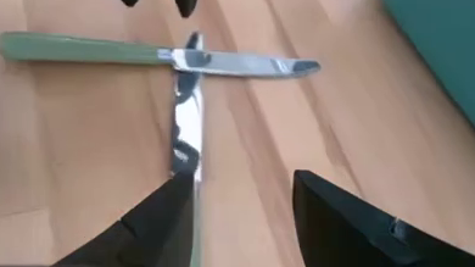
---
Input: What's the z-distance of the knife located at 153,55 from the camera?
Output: ~250 millimetres.
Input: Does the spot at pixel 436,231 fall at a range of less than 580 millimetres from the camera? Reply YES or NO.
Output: YES.
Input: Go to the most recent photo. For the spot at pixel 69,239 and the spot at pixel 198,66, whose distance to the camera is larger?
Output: The spot at pixel 198,66.
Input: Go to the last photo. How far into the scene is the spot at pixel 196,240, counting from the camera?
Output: ~204 millimetres.
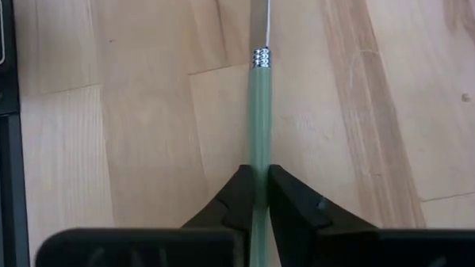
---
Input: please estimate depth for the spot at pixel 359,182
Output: ~97 millimetres.
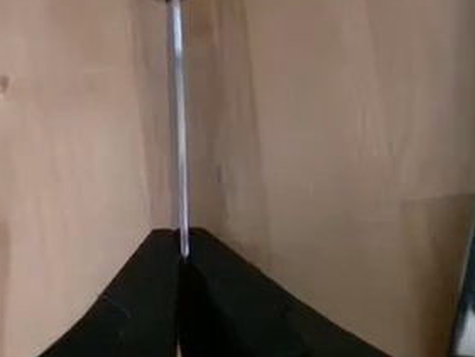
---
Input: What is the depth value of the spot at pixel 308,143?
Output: ~101 millimetres.
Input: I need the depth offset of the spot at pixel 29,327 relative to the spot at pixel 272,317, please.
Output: ~36 millimetres.
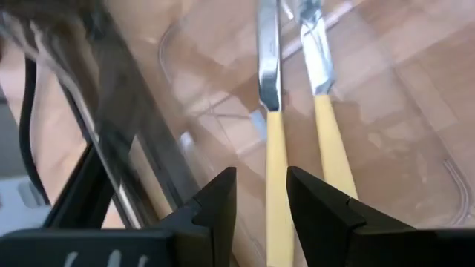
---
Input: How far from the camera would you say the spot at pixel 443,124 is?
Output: ~148 millimetres.
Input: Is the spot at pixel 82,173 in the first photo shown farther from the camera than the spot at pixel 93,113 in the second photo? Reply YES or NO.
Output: YES.
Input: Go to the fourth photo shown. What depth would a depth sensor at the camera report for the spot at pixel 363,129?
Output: ~164 millimetres.
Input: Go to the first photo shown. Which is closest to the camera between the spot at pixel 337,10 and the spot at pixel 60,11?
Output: The spot at pixel 60,11.
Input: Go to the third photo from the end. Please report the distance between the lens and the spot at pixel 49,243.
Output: ~35 millimetres.
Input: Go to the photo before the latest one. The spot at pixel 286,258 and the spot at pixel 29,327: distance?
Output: ~55 millimetres.
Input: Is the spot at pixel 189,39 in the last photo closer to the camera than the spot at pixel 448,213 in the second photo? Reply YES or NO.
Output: NO.
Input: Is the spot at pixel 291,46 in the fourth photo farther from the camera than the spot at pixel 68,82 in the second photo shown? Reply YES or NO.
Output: YES.
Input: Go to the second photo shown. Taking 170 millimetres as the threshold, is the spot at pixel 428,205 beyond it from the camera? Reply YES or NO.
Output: NO.
